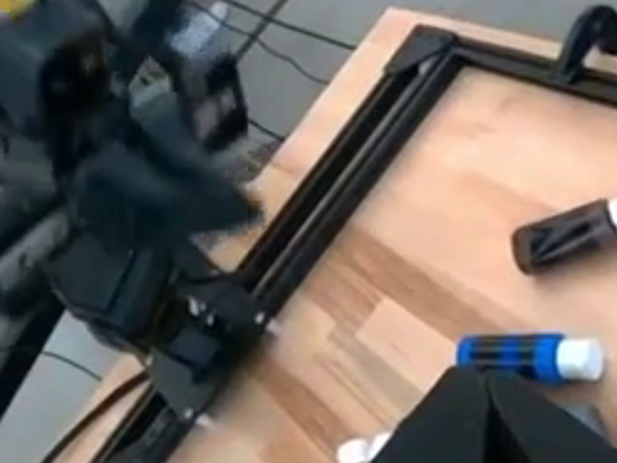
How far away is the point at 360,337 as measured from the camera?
678mm

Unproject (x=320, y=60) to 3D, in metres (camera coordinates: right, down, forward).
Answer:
(0.050, -0.561, 2.692)

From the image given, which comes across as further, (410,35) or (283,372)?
(410,35)

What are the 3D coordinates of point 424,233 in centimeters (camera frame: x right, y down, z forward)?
(10.2, 0.2, 69.0)

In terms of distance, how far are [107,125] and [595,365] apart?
1.066ft

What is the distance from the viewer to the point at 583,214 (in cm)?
55.0

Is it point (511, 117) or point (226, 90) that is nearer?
point (226, 90)

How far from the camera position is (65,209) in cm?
40.1

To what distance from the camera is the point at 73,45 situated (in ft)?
1.266

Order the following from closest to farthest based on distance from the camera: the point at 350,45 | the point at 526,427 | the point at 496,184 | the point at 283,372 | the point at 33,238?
1. the point at 526,427
2. the point at 33,238
3. the point at 496,184
4. the point at 283,372
5. the point at 350,45

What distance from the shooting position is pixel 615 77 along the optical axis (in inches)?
24.36

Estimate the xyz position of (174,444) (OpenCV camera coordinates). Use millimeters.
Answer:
(-122, 198, 760)

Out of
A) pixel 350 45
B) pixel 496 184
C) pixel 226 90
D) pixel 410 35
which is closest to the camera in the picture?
pixel 226 90

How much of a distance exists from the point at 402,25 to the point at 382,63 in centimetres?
5.3

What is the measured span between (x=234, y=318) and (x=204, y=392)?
72 mm

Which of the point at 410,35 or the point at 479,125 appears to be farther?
the point at 410,35

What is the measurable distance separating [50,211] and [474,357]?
29.4 cm

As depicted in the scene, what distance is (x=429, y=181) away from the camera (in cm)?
72.3

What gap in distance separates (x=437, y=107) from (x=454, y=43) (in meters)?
0.066

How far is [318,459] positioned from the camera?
2.087ft

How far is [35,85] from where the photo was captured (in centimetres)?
38.3

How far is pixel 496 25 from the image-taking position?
7.148 feet

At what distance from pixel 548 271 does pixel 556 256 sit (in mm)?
22
